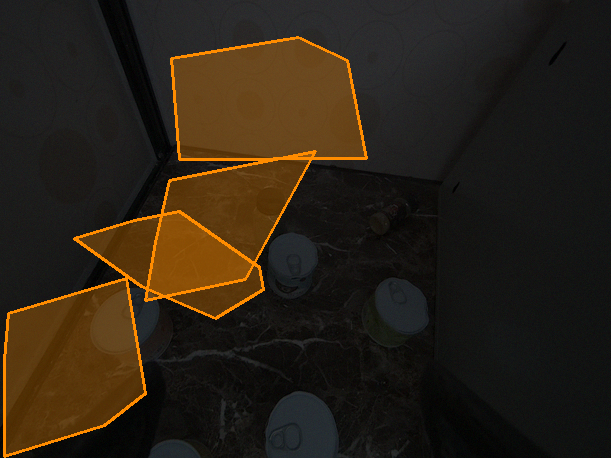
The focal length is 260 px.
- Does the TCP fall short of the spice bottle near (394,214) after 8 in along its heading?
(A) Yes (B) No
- A
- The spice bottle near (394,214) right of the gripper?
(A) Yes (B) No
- A
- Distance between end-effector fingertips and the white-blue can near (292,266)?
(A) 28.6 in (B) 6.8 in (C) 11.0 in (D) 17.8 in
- C
